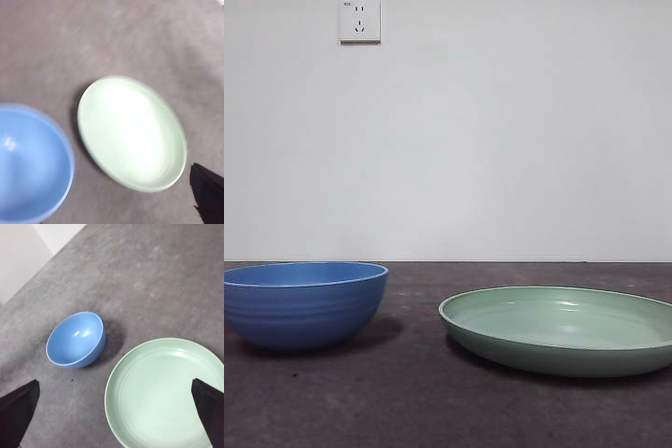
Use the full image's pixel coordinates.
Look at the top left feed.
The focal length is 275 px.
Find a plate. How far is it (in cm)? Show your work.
Location: (130, 133)
Edge pixels: (91, 84), (173, 184)
Size in the image = √((173 − 91)² + (184 − 84)²) = 129 px
Actual size ≈ 19.9 cm
Depth = focal length × actual size ÷ size in the image = 275 × 19.9 ÷ 129 = 42.4 cm
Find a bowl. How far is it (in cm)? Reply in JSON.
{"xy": [9, 164], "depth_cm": 33.8}
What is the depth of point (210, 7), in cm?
92.1
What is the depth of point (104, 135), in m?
0.43
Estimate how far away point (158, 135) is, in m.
0.48
